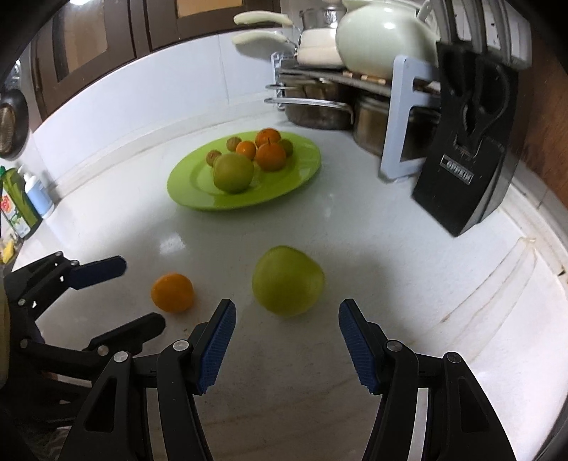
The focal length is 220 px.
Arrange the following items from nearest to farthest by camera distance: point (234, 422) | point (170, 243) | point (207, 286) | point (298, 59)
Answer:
point (234, 422) < point (207, 286) < point (170, 243) < point (298, 59)

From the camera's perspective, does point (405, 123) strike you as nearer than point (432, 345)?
No

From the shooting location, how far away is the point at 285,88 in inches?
13.14

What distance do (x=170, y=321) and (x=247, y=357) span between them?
0.240ft

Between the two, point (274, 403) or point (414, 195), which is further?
point (414, 195)

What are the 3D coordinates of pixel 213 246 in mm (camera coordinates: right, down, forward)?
(-73, 4, 207)

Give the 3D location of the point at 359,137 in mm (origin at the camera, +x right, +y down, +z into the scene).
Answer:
(121, -179, 328)

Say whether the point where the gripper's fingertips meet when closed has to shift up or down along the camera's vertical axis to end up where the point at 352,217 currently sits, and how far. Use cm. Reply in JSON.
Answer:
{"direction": "up", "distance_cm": 6.3}

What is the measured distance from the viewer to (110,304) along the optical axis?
0.164 metres

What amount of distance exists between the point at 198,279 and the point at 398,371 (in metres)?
0.172

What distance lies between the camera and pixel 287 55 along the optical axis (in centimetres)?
38.2

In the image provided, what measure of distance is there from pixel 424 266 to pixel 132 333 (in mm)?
233

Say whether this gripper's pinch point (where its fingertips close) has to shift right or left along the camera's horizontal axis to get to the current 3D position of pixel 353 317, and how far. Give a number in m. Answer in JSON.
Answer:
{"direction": "right", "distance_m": 0.030}

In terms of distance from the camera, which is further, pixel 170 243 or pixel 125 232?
pixel 125 232

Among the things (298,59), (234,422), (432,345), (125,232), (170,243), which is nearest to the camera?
(234,422)

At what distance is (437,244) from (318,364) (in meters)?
0.168

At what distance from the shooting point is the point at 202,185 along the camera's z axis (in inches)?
10.78

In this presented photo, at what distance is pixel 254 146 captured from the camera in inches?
11.64

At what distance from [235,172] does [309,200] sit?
89 millimetres

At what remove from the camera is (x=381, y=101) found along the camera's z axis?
0.247 metres

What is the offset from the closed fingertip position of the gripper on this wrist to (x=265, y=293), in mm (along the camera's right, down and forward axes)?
(-15, -5, 4)

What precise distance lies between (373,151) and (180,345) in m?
0.355

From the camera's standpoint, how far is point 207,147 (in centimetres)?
33.7

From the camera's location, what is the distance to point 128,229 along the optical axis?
0.780ft

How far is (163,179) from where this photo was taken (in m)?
0.314

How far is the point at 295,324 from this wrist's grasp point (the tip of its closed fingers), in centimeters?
3.3

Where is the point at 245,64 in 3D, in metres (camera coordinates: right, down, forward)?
(-0.105, -0.439, 0.398)
